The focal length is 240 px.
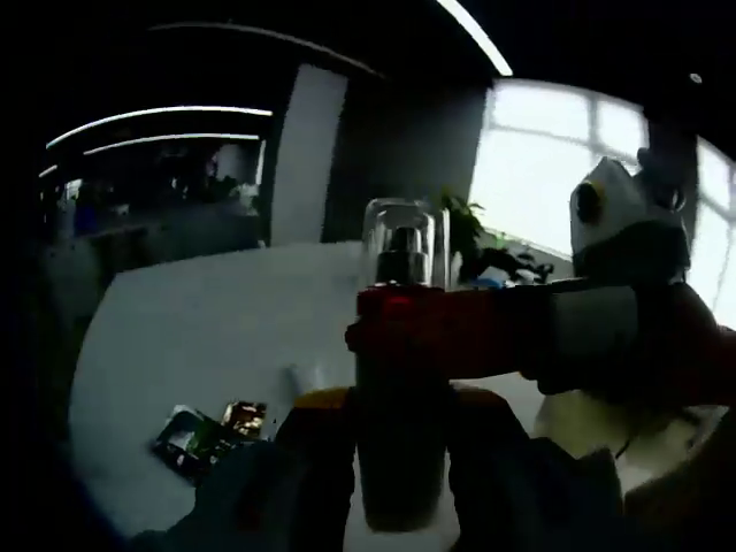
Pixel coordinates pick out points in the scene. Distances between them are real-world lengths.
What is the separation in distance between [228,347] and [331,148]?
2740 millimetres

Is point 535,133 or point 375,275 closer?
point 375,275

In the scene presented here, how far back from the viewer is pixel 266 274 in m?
0.78

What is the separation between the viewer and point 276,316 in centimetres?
55.2

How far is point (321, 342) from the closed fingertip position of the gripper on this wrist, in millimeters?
412

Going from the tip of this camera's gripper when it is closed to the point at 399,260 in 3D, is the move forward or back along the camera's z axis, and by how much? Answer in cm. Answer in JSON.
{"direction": "back", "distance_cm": 2.6}

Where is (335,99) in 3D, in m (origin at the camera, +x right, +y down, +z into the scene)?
(-0.650, -2.120, 2.177)

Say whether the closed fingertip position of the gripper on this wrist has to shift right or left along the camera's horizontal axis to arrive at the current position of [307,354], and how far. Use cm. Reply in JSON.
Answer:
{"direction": "left", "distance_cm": 16.5}

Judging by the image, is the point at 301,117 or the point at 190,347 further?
the point at 301,117

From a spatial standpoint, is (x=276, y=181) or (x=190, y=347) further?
(x=276, y=181)

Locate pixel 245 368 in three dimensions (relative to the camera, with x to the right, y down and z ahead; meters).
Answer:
(-0.270, 0.158, 0.373)

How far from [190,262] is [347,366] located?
828 mm

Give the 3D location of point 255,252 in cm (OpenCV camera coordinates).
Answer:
(-60.8, -13.8, 96.8)

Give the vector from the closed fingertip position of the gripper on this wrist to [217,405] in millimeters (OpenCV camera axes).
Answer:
(-275, 145, 155)

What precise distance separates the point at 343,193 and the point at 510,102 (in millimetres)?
2295

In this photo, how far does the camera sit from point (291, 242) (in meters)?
2.71

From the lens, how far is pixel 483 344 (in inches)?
2.81

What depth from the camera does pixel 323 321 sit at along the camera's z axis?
22.65 inches

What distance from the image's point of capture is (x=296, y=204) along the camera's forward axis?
100.27 inches

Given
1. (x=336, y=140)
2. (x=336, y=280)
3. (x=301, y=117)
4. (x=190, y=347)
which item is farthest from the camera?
(x=336, y=140)

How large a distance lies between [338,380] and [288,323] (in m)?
0.21

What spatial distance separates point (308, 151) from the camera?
2.33 m

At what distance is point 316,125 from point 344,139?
49.2 cm

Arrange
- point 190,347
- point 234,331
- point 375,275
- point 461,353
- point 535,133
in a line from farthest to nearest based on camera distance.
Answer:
point 535,133, point 234,331, point 190,347, point 375,275, point 461,353

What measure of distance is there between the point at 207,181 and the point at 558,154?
4.35 m

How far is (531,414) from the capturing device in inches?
14.09

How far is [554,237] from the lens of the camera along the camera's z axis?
1.75 m
